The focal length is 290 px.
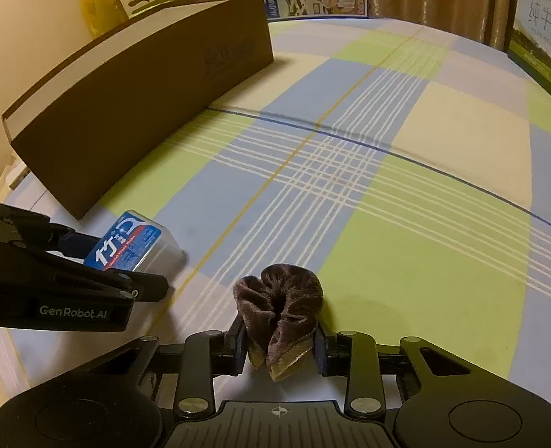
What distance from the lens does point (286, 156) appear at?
25.4 centimetres

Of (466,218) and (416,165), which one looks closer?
(466,218)

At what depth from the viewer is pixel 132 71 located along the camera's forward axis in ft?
0.754

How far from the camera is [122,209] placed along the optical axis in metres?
0.249

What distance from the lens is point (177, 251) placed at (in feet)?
0.656

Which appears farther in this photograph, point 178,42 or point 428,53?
point 428,53

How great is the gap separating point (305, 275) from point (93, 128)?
23.6 centimetres

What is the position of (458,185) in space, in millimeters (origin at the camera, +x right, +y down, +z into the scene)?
(151, -35, 209)

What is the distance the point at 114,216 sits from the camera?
0.245 meters

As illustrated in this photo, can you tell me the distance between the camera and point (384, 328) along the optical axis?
0.155 metres

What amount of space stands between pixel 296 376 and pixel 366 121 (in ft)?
0.769

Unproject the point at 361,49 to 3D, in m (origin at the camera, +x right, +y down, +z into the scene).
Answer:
(0.128, -0.267, 0.377)

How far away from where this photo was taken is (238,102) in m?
0.324

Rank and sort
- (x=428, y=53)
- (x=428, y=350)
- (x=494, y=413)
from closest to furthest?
(x=494, y=413)
(x=428, y=350)
(x=428, y=53)

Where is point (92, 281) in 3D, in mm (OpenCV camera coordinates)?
(-78, 23, 107)

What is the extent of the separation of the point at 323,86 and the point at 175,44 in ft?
0.570

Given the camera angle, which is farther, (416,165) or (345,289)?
(416,165)

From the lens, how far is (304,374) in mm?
146

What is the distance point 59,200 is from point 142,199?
0.088 m

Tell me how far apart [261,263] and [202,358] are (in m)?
0.118

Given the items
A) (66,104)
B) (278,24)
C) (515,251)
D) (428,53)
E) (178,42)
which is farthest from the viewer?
(278,24)

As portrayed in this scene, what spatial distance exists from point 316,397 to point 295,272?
7.2cm

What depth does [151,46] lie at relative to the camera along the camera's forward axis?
0.231 meters
